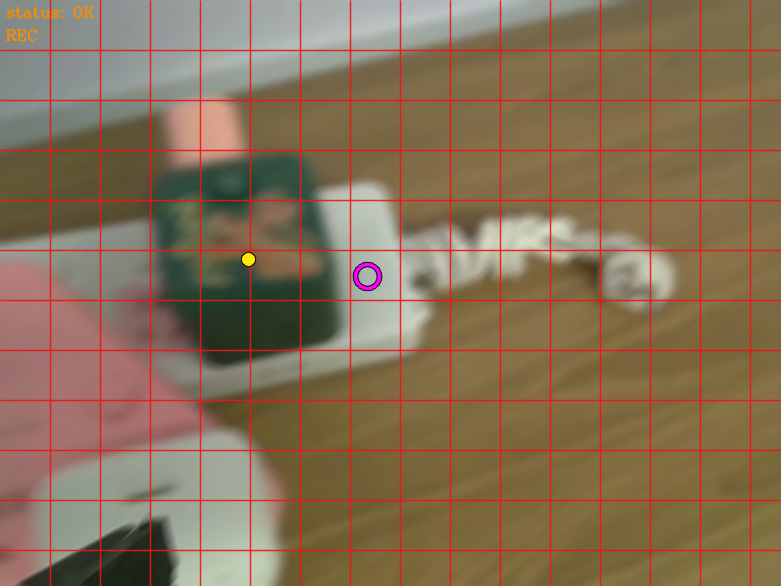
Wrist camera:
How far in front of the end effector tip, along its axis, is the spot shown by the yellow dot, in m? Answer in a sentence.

The axial distance from the jaws to the spot shown by the yellow dot is 0.139 m.

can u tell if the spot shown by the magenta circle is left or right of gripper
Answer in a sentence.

To line up with the spot shown by the magenta circle, the gripper must shift left.

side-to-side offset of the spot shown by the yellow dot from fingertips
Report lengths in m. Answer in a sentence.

The TCP must translate sideways to align with the spot shown by the yellow dot, by 0.076 m to the left.

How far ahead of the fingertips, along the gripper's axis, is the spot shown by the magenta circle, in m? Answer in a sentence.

The approach depth from the fingertips to the spot shown by the magenta circle is about 0.197 m.

